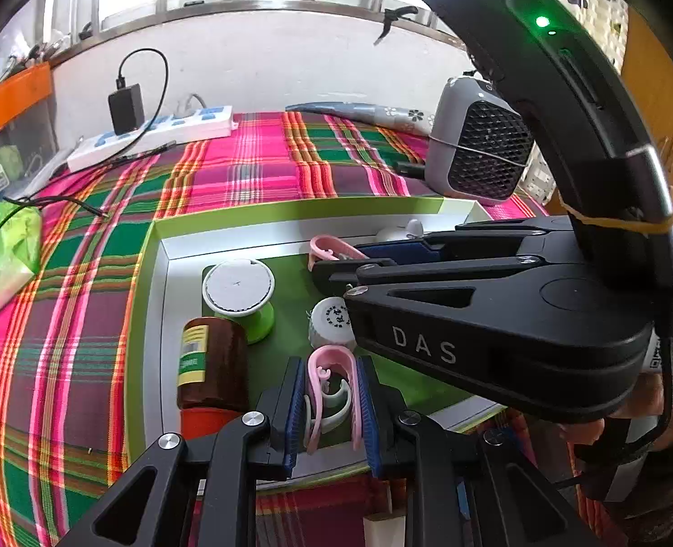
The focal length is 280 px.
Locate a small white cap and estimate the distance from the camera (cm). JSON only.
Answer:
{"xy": [328, 320], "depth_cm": 12.8}

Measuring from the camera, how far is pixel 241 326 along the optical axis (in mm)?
123

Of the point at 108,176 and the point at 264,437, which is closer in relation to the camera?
the point at 264,437

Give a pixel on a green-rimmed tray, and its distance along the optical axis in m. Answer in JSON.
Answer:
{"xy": [161, 275], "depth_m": 0.144}

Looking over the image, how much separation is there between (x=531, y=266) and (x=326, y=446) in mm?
107

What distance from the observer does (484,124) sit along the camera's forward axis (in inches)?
7.93

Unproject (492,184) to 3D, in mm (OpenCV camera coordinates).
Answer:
(162, -95, 246)

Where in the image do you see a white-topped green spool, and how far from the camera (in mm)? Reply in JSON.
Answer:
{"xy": [240, 293], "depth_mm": 117}

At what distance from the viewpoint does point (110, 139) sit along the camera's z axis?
252 mm

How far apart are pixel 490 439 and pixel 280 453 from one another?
2.38 inches

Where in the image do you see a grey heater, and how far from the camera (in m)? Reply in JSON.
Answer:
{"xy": [477, 144], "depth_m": 0.217}

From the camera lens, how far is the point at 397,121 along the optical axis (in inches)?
14.76

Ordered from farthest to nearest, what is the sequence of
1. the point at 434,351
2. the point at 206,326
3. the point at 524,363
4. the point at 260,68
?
the point at 260,68 > the point at 206,326 > the point at 434,351 > the point at 524,363

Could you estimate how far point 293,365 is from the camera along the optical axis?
10.6 cm

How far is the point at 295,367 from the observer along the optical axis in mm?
105

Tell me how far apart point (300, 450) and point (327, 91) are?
1.949 ft

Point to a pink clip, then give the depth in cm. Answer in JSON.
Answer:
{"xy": [333, 384], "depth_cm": 12.0}

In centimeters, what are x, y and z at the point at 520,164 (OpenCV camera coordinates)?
(19.3, -11.8, 22.9)

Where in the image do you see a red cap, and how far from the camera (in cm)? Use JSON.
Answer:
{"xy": [206, 421], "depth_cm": 8.2}

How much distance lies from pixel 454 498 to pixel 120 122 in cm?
45.0

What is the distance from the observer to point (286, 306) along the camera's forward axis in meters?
0.15

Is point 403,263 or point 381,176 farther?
point 381,176

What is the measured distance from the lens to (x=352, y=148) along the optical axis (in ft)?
1.04
